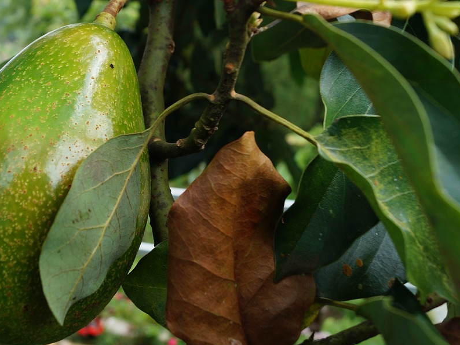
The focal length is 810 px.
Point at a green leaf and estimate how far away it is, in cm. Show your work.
Location: (95, 222)
Endpoints: (52, 312), (138, 133)
Apparent span = sqrt((138 - 52)^2 + (312 - 133)^2) = 199 px
Physical span ≈ 7.8 cm
Distance = focal length * physical span / apparent span = 810 * 7.8 / 199 = 31.7 cm
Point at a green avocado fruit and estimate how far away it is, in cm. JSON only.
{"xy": [25, 181], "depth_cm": 33.6}
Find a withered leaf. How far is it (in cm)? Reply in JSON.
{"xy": [233, 261], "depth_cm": 33.6}
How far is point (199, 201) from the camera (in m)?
0.334
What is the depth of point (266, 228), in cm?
33.9
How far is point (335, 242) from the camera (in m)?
0.329
